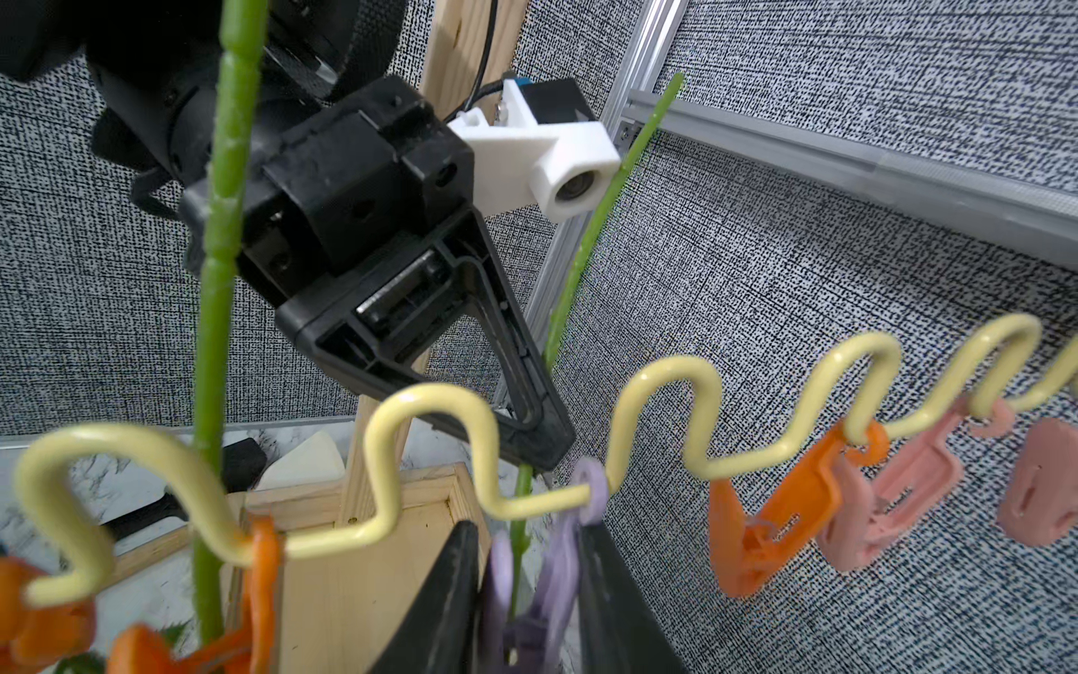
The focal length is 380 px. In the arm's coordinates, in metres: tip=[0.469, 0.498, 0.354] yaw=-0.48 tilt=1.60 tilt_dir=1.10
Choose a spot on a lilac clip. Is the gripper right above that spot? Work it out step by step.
Lilac clip: pixel (562, 568)
Where the gripper would land: (528, 543)
Gap right in the image ≈ 0.005 m
Gap up in the image ≈ -0.010 m
Image right, in the arm's axes = (cos(yaw), sin(yaw)) = (cos(-0.48), sin(-0.48)) = (0.887, -0.462)
Image up, in the arm's axes = (-sin(yaw), cos(yaw)) = (0.462, 0.887)
Move = gap right × image right + gap up × image up = 0.005 × (0.887, -0.462) + (-0.010) × (0.462, 0.887) = (0.000, -0.011) m
Goal = tip + move = (0.469, 0.498) + (0.000, -0.011) = (0.469, 0.487) m
Distance to move = √(0.000² + (-0.011)²) = 0.011 m
Lined up (within 0.02 m)? 0.011 < 0.02, so yes
